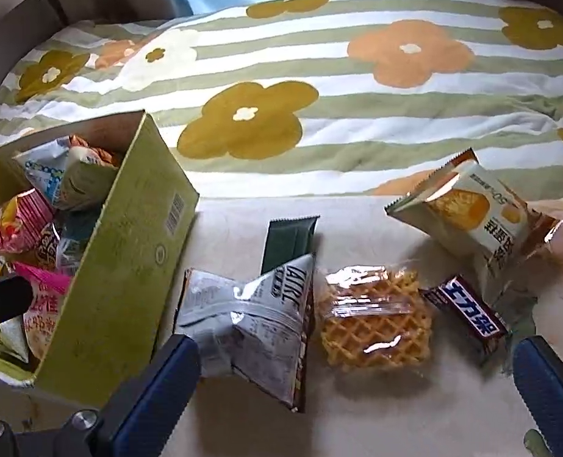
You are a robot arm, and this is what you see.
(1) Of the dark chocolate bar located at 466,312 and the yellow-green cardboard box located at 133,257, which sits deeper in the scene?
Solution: The yellow-green cardboard box is more distant.
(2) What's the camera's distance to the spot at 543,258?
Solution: 264mm from the camera.
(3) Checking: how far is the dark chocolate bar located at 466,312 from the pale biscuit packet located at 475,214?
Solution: Best guess: 74mm.
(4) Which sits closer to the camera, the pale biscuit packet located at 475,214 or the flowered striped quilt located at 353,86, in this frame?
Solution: The closer one is the pale biscuit packet.
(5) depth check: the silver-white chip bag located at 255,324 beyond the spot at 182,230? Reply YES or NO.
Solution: NO.
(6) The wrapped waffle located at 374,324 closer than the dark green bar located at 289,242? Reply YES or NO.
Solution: YES.
